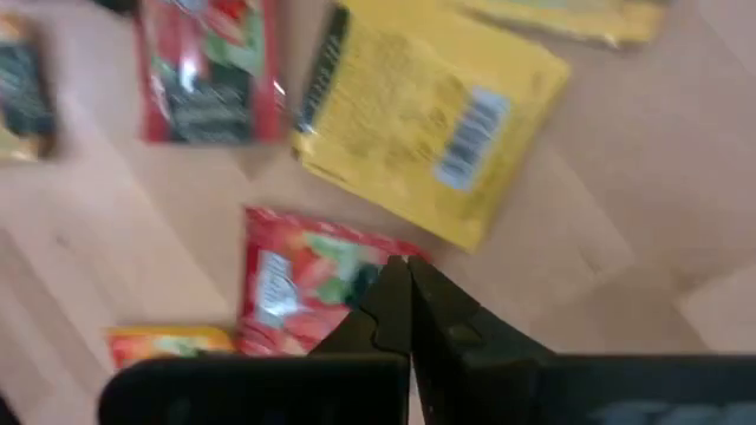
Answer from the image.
Q1. Which way and how far, horizontally and vertically, to line the fingers up with the red sachet seen at column 295, row 278? No need to be exact.
A1. 4 centimeters to the left, then 2 centimeters down

Q2. After going 5 centimeters forward, am I still short of the red sachet seen at column 295, row 278? (Y/N)
A2. N

